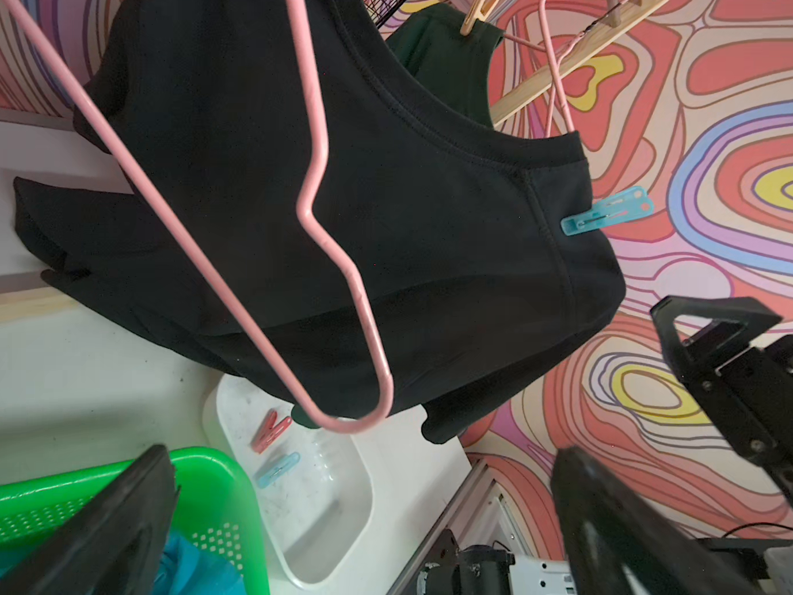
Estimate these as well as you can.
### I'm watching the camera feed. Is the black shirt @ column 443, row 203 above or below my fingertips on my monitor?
Above.

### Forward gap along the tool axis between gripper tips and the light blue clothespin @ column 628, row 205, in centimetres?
Approx. 18.1 centimeters.

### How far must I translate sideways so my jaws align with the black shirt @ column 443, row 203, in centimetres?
Right by 6.4 centimeters.

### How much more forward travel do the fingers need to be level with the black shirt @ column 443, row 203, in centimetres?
Approx. 21.3 centimeters.

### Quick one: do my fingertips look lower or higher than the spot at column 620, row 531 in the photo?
Higher.

